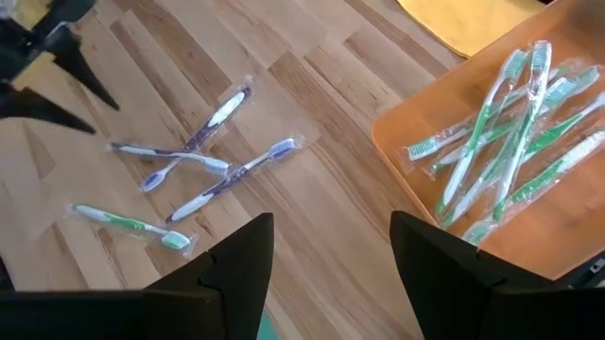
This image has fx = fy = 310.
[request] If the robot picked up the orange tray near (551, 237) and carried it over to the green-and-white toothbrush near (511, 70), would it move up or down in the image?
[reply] Up
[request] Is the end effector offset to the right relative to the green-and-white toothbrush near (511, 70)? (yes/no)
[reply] No
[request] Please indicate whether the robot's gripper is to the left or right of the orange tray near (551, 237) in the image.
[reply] Left
